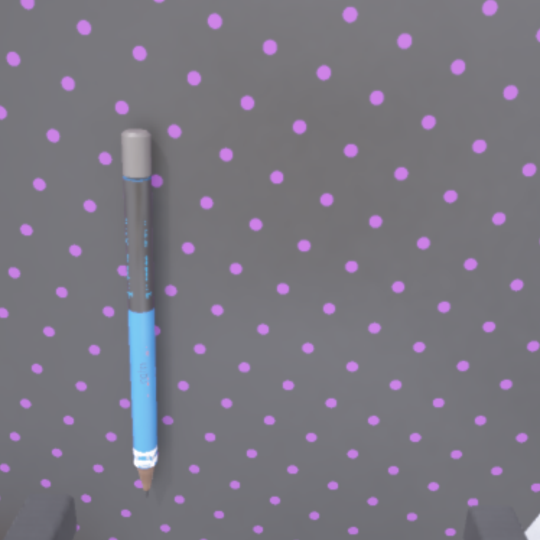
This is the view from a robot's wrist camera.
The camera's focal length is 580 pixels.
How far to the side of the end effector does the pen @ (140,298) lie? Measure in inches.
1.7 inches left.
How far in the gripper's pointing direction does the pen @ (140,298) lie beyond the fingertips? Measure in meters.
About 0.066 meters.
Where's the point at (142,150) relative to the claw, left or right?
Left.
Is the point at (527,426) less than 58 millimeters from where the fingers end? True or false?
False.
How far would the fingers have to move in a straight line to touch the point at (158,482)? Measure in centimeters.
About 10.7 centimeters.
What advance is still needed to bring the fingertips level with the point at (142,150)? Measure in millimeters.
About 65 millimeters.
